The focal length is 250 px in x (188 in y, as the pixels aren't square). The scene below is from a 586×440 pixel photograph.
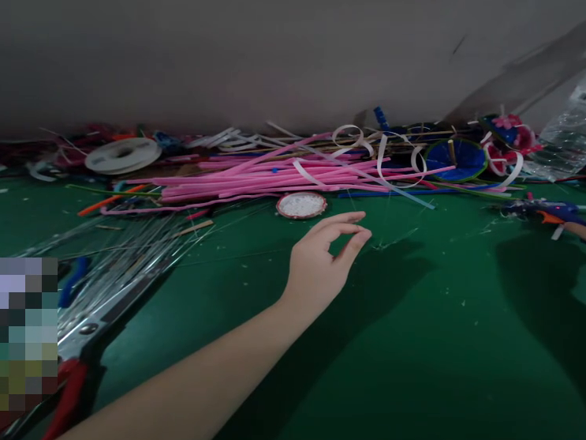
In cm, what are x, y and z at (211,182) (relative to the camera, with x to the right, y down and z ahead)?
(-11.5, -7.7, 42.7)

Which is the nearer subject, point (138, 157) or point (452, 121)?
point (452, 121)

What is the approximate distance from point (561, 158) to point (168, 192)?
2.176 feet

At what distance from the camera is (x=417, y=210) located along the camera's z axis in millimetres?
352

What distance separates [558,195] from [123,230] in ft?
2.27

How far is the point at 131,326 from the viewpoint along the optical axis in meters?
0.32

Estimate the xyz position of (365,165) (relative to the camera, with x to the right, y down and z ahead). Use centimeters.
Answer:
(12.4, -12.5, 40.7)

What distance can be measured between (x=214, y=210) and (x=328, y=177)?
0.19m

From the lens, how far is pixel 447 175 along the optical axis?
36.2 centimetres

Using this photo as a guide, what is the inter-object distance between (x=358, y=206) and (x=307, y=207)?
82 millimetres

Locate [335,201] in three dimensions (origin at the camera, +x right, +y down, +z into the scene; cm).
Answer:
(7.0, -4.1, 40.4)

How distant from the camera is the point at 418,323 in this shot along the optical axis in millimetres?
234

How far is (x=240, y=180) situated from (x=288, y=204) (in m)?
0.09

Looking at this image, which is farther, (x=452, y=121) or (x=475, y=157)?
(x=452, y=121)

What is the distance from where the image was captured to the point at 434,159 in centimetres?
39.2

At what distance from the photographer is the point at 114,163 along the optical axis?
56.9cm

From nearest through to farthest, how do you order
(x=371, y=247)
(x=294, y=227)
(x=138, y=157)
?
(x=371, y=247) → (x=294, y=227) → (x=138, y=157)

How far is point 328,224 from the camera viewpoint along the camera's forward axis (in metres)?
0.26

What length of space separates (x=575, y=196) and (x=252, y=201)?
55.5cm

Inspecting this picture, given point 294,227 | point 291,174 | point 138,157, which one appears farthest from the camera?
point 138,157

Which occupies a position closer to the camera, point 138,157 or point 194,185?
point 194,185

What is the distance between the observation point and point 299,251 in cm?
25.3

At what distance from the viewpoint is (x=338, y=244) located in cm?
25.9
